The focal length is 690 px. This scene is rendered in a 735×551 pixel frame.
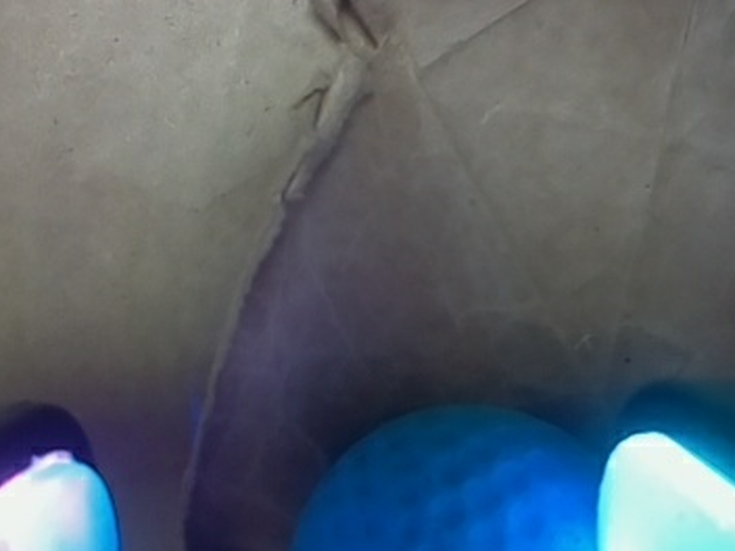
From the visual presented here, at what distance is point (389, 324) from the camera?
0.10 metres

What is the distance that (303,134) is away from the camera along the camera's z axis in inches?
3.45

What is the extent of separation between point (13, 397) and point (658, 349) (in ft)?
0.30

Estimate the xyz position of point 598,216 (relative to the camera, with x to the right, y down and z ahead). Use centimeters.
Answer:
(3.3, -0.8, 9.8)

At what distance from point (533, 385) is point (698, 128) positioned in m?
0.04

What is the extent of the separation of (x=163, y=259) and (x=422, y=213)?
0.114 feet

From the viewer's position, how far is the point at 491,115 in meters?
0.09

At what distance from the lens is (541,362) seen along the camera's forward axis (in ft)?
0.34

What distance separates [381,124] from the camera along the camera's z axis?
0.09 meters

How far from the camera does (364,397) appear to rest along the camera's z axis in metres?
0.10

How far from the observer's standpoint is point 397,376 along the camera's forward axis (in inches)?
3.89

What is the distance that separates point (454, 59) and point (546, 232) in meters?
0.03

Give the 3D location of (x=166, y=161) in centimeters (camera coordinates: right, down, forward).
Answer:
(-2.6, -1.4, 8.6)

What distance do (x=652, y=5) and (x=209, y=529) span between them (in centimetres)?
9.6

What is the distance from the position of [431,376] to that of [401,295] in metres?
0.01

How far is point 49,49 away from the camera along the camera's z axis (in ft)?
0.26

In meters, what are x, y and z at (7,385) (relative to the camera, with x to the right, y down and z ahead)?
(-0.048, 0.015, 0.090)

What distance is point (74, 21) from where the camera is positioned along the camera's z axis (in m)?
0.08
